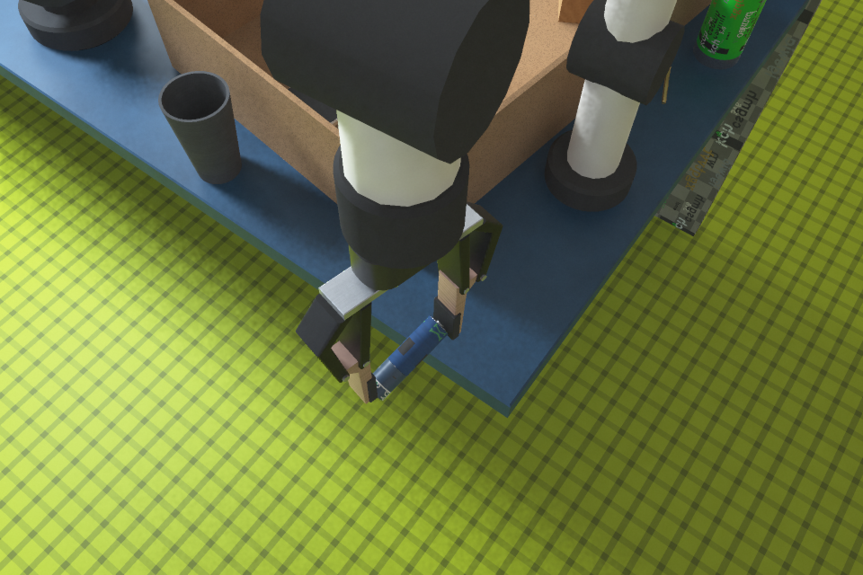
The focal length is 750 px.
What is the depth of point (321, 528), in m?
1.219
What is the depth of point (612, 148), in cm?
74.4
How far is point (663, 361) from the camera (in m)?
1.377
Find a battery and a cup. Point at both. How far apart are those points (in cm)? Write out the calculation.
Battery: at (408, 356), depth ≈ 51.0 cm
Cup: at (206, 133), depth ≈ 74.0 cm
Difference across the image ≈ 28.6 cm
Depth difference = 74.0 - 51.0 = 23.0 cm
Distance = √(difference across the image² + depth difference²) = √(28.6² + 23.0²) = 36.7 cm
